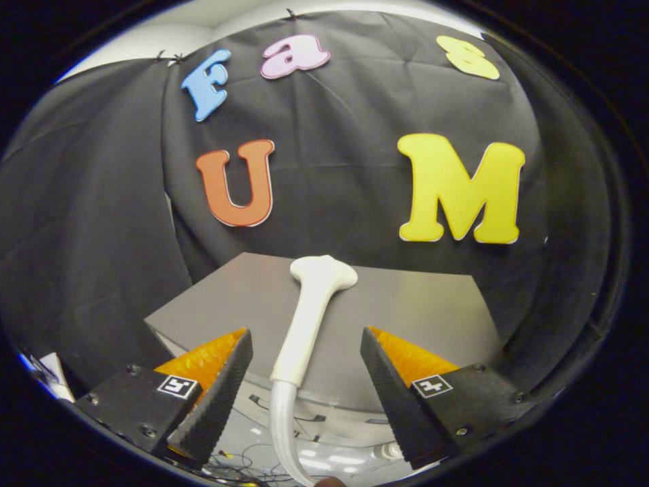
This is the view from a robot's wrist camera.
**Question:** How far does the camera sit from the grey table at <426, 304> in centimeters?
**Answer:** 28.8 cm

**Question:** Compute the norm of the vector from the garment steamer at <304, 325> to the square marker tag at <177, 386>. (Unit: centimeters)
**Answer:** 17.9 cm

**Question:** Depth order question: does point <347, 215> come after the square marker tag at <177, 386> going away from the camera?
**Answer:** Yes

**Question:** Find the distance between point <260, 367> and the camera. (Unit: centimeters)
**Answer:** 18.7 cm

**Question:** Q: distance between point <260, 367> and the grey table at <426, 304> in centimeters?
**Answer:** 24.7 cm

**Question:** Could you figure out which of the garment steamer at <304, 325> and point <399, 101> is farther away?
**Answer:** Point <399, 101>

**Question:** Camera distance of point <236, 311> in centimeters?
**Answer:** 28.0 cm

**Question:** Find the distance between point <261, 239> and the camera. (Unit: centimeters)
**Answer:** 69.4 cm

